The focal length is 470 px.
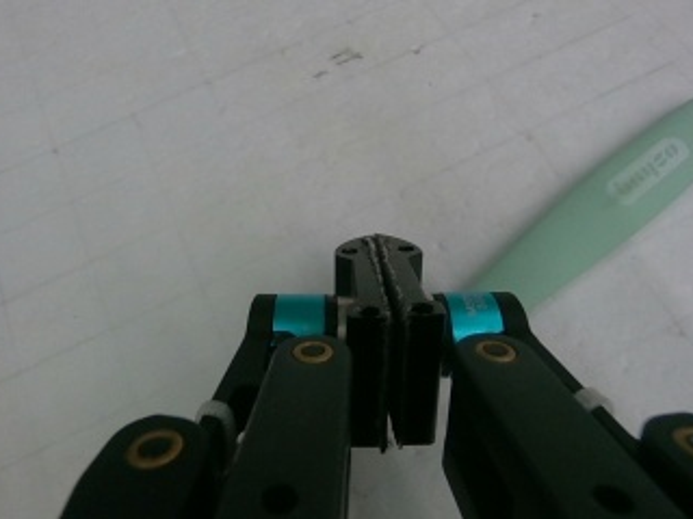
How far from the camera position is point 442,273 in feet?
0.38

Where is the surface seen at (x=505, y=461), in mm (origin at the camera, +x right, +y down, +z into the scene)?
(18, 23, 54)

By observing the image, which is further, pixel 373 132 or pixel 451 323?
pixel 373 132

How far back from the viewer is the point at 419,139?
5.07 inches

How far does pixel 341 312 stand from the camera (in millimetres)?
75

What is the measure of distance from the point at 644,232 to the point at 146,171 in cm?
13.0

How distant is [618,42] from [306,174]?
0.323 ft

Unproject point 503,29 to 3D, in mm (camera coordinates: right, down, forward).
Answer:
(47, -69, 142)

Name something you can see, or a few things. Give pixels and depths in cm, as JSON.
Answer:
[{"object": "handle", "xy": [613, 204], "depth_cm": 11.9}]

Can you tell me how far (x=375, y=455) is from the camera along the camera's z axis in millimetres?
101

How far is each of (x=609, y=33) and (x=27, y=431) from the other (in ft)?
0.61

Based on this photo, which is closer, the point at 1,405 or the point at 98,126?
the point at 1,405

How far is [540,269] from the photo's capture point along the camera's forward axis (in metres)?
0.11

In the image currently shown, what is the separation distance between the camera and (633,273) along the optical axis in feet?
0.37

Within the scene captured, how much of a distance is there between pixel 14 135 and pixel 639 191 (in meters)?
0.17

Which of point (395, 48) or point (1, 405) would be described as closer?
point (1, 405)

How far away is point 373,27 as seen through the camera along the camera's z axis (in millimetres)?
143

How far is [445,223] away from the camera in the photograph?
4.71 inches
